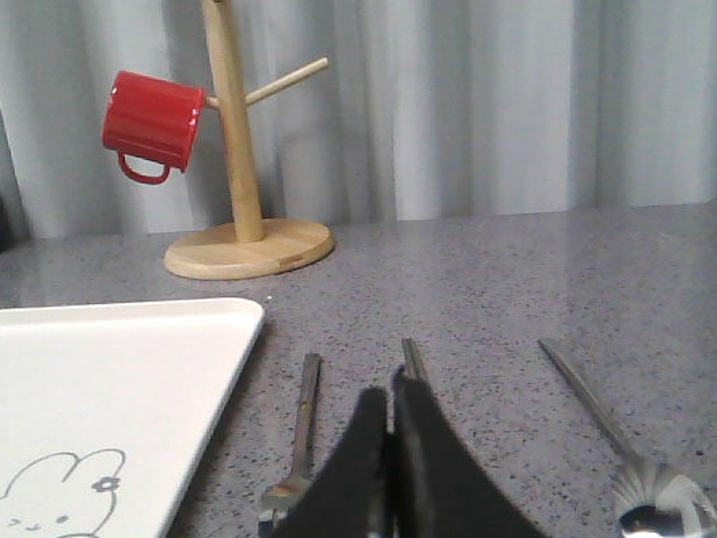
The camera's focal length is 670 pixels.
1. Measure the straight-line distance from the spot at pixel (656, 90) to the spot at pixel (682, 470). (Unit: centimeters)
Approximately 45.9 centimeters
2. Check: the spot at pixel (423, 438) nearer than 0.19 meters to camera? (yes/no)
Yes
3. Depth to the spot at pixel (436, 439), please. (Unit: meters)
Approximately 0.092 meters
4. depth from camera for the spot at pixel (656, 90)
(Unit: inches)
Approximately 24.9 inches
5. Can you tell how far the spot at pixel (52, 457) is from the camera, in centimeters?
Approximately 32.6 centimeters
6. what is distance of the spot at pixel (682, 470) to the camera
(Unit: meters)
Approximately 0.281 meters
